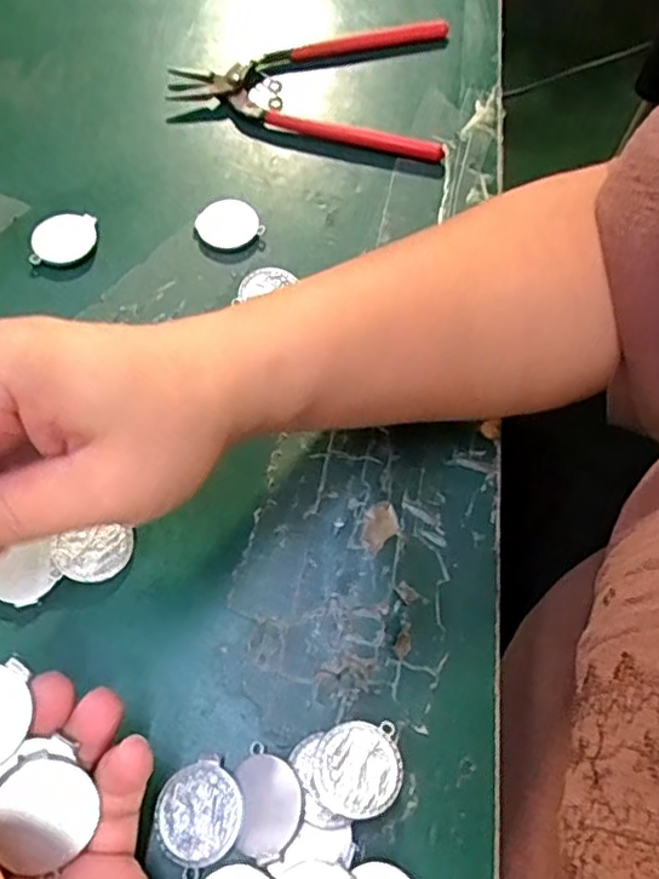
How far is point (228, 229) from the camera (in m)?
0.342
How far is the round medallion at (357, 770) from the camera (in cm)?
23.2
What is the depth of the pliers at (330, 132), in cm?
40.6
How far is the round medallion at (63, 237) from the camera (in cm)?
33.5
